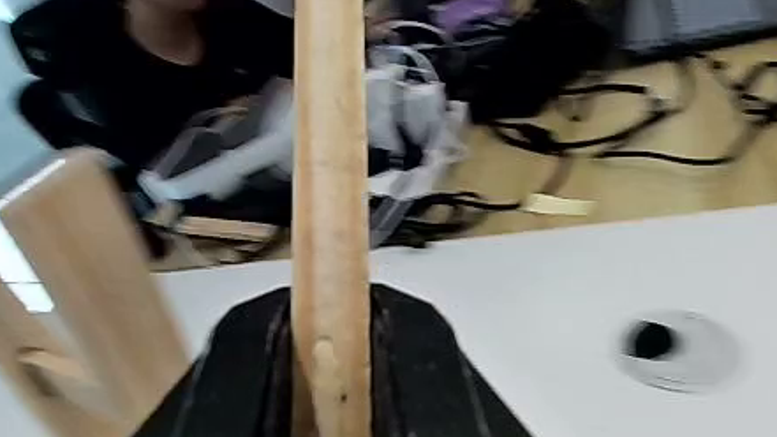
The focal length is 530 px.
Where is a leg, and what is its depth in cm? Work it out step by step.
Pixel: (330, 162)
Endpoints: (293, 207), (367, 207)
Size in pixels = 367 − 293 = 74 px
True size ≈ 1.3 cm
Depth = focal length × true size ÷ size in pixels = 530 × 1.3 ÷ 74 = 9.3 cm
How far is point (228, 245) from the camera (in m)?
0.581
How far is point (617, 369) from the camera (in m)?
0.282
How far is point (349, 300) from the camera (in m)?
0.082
